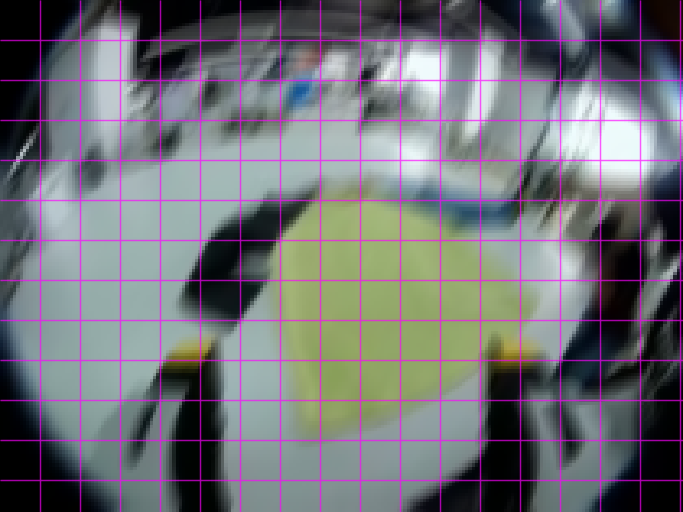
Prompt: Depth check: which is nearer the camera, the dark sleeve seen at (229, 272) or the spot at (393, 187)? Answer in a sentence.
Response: Weighing the dark sleeve seen at (229, 272) against the spot at (393, 187) for camera distance, the nearer is the dark sleeve seen at (229, 272).

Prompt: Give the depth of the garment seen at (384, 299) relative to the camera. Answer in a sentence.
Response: The camera sees the garment seen at (384, 299) at a depth of 27.8 centimetres.

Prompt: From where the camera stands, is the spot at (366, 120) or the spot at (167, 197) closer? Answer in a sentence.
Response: Of the spot at (167, 197) and the spot at (366, 120), the one nearer the lens is the spot at (167, 197).

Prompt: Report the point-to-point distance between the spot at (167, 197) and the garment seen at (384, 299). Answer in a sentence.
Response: Measured in 3D, the distance from the spot at (167, 197) to the garment seen at (384, 299) is 56.9 centimetres.

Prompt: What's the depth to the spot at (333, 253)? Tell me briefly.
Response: The spot at (333, 253) sits 33.1 centimetres from the camera.

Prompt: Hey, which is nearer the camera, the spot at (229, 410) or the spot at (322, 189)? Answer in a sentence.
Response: Comparing the spot at (229, 410) and the spot at (322, 189), the smaller distance from the camera belongs to the spot at (229, 410).

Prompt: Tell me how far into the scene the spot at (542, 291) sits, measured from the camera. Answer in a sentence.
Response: The distance between the lens and the spot at (542, 291) is 30.3 centimetres.

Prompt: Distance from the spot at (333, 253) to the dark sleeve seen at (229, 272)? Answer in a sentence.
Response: The straight-line distance between the dark sleeve seen at (229, 272) and the spot at (333, 253) is 15.3 centimetres.

